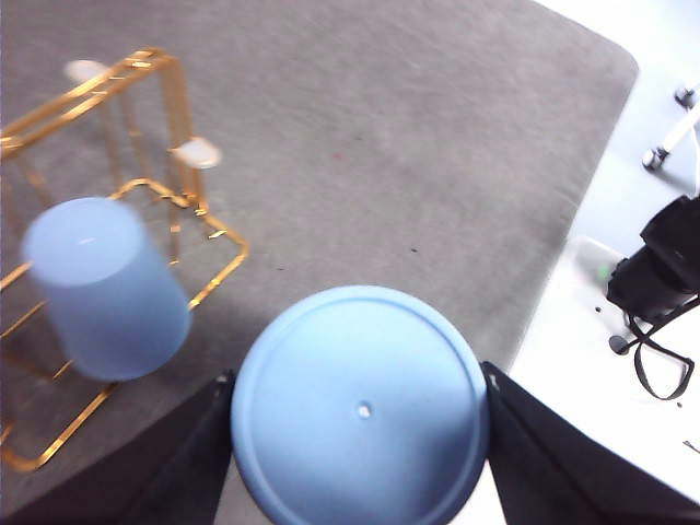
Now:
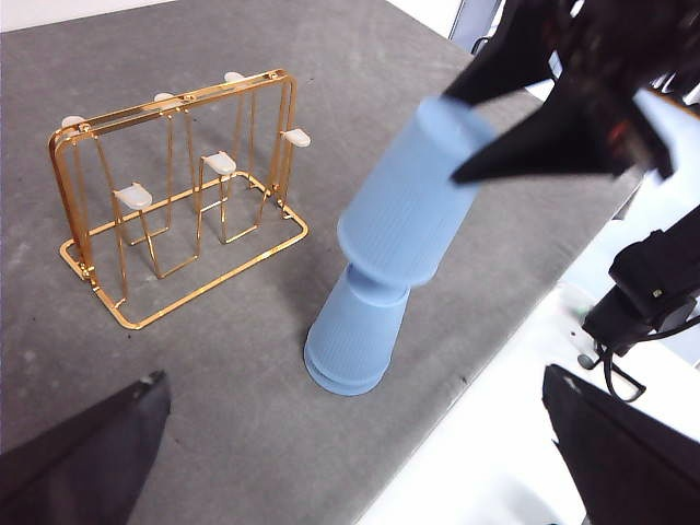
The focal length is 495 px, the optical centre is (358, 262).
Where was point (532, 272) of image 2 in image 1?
[536, 235]
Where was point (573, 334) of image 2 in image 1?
[599, 309]
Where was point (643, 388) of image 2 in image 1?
[691, 364]
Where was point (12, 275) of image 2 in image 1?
out of view
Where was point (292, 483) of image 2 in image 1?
out of view
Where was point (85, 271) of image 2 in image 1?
out of view
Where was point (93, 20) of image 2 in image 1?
out of view
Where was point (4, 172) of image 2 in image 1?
out of view
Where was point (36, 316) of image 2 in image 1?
out of view
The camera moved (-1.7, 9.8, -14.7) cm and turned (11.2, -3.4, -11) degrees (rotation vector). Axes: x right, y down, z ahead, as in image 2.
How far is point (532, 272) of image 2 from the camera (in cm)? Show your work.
In image 1: (536, 235)
Lens distortion: small
Without the rotation = (536, 235) rotated by (-11.2, 3.4, 11) degrees = (565, 371)
Shift in y = 371 - 272 = 99 px
Pixels from centre = 371 - 262 = 109 px
Depth = (focal length · move down - pixels from centre · move ahead) / shift = (495 · 9.8 - 109 · (-14.7)) / 99 = (4851 - (-1602.3)) / 99 = 6453.3 / 99 = 65.2 cm
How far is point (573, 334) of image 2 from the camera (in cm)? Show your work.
In image 1: (599, 309)
Lens distortion: small
Without the rotation = (599, 309) rotated by (-11.2, 3.4, 11) degrees = (625, 465)
Shift in y = 465 - 334 = 131 px
Pixels from centre = 465 - 262 = 203 px
Depth = (focal length · move down - pixels from centre · move ahead) / shift = (495 · 9.8 - 203 · (-14.7)) / 131 = (4851 - (-2984.1)) / 131 = 7835.1 / 131 = 59.8 cm
